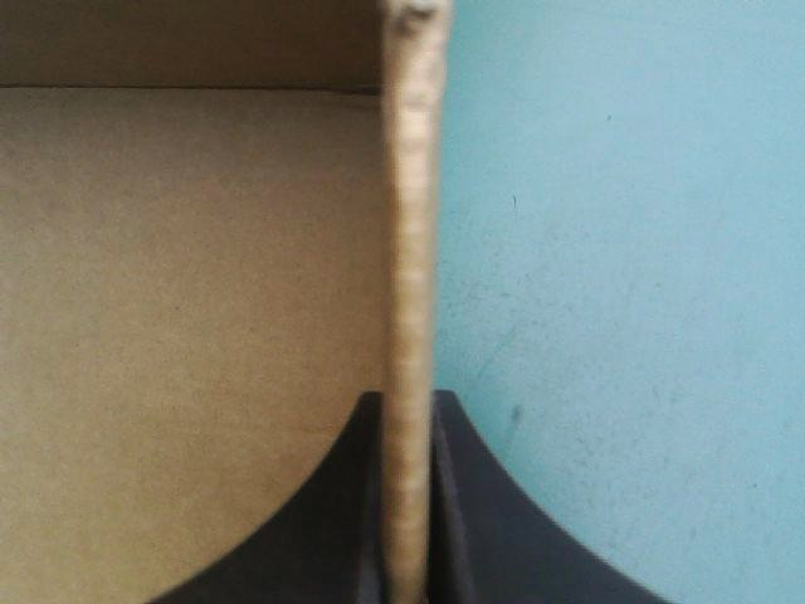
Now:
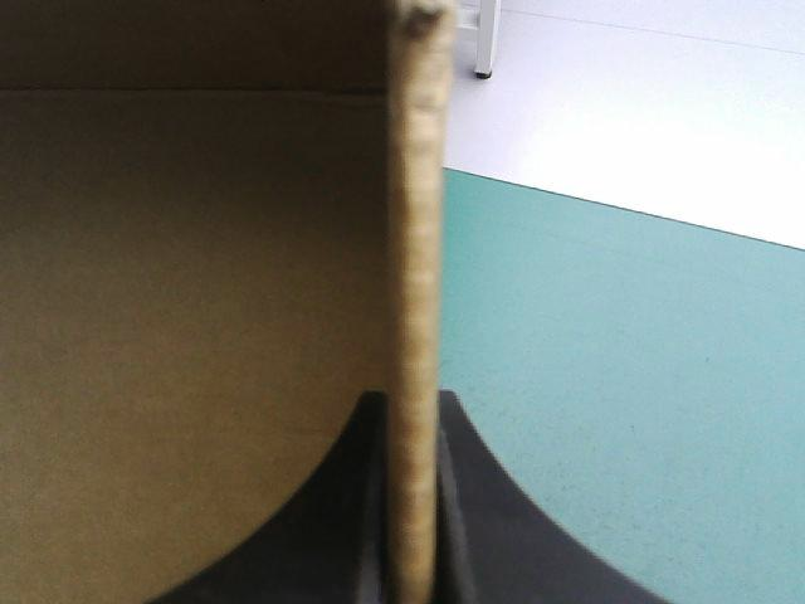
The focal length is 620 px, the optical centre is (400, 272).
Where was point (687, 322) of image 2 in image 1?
[581, 77]
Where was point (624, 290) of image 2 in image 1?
[515, 47]
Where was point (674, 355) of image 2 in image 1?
[560, 116]
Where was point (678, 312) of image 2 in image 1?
[573, 67]
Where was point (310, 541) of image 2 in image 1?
on the gripper
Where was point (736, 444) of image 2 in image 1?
[612, 205]
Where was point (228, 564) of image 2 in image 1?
on the gripper
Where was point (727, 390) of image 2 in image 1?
[612, 148]
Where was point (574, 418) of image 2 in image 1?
[444, 196]
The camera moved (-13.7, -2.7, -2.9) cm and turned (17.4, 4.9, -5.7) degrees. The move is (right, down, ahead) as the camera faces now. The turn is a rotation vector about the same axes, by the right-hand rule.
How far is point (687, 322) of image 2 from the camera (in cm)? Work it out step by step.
Same point in image 1: (581, 77)
Lens distortion: small
Without the rotation = (581, 77) rotated by (-17.4, -4.9, 5.7) degrees = (526, 288)
Parallax in x = 526 - 687 = -161 px
Pixels from centre = 526 - 400 = 126 px
Depth = (focal length * move right - pixels from centre * move ahead) / parallax = (620 * (-13.7) - 126 * (-2.9)) / (-161) = (-8494 - (-365.4)) / (-161) = -8128.6 / (-161) = 50.5 cm
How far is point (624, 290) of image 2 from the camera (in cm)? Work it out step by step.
Same point in image 1: (515, 47)
Lens distortion: small
Without the rotation = (515, 47) rotated by (-17.4, -4.9, 5.7) degrees = (467, 255)
Parallax in x = 467 - 624 = -157 px
Pixels from centre = 467 - 400 = 67 px
Depth = (focal length * move right - pixels from centre * move ahead) / parallax = (620 * (-13.7) - 67 * (-2.9)) / (-157) = (-8494 - (-194.3)) / (-157) = -8299.7 / (-157) = 52.9 cm
